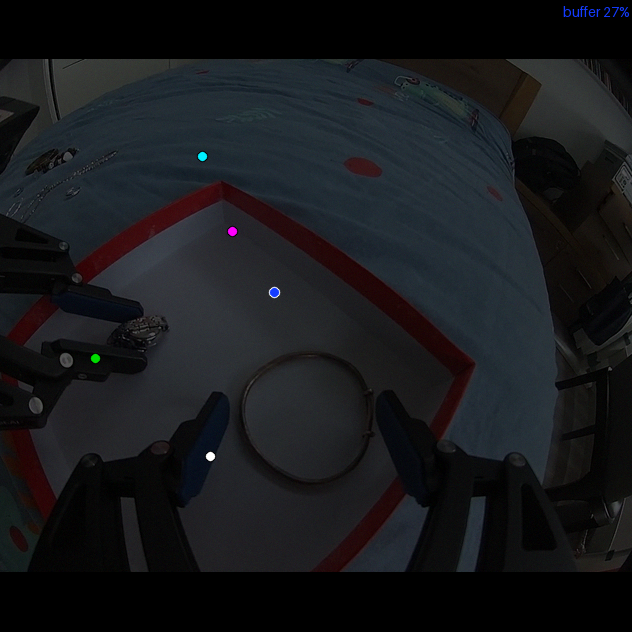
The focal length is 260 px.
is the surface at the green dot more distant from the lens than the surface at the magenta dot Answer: No
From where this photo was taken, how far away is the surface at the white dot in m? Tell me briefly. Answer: Approximately 0.083 m.
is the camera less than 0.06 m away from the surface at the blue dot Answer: No
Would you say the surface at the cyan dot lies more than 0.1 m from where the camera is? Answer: Yes
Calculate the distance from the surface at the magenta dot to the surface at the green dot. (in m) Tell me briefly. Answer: It comes to 0.126 m.
